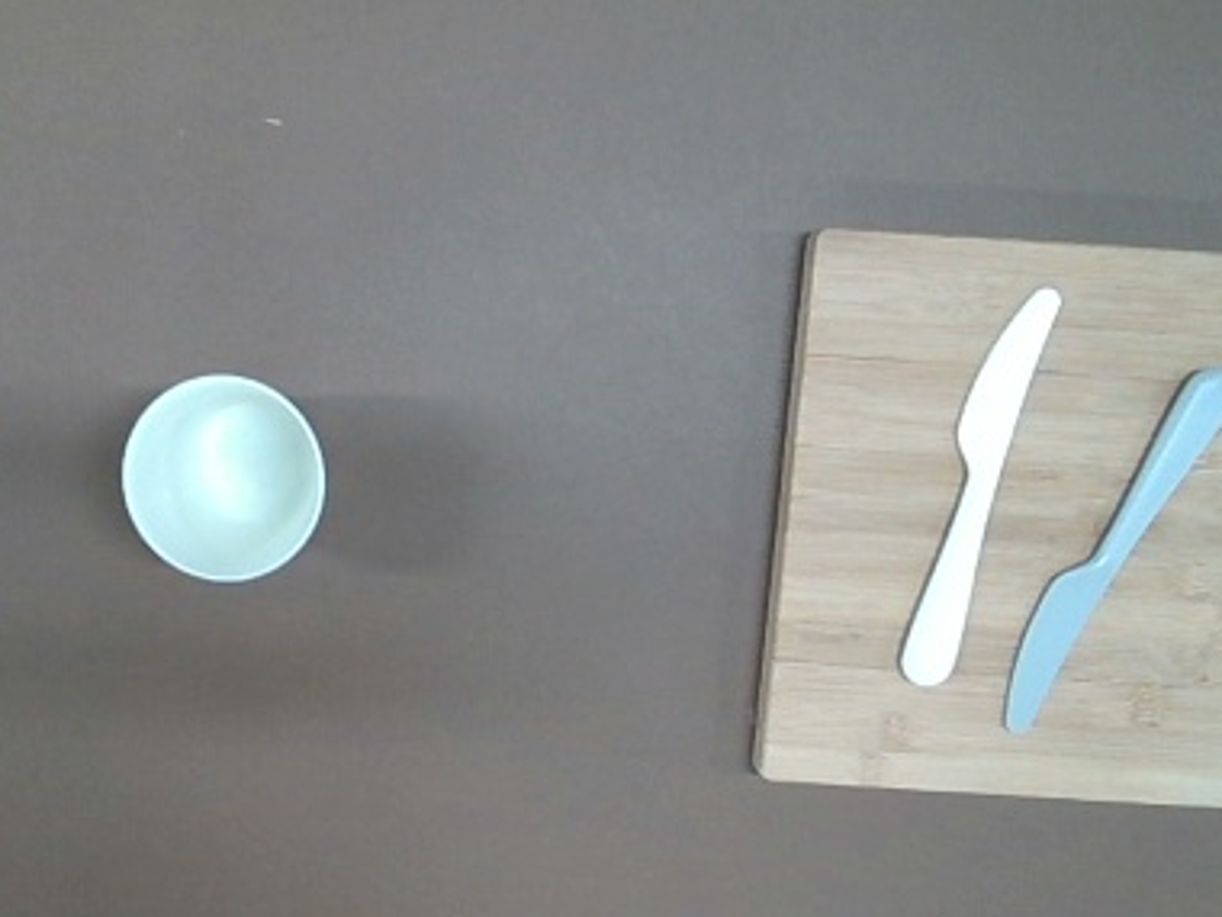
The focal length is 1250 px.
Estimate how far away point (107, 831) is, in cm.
56.9
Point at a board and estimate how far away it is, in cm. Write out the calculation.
Pixel: (1197, 696)
Edges: (1101, 798), (1135, 249)
Apparent span = √((1135 − 1101)² + (798 − 249)²) = 550 px
True span ≈ 23.8 cm
Distance = focal length × true span / apparent span = 1250 × 23.8 / 550 = 54.1 cm
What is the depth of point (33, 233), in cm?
53.0
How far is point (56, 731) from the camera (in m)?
0.563
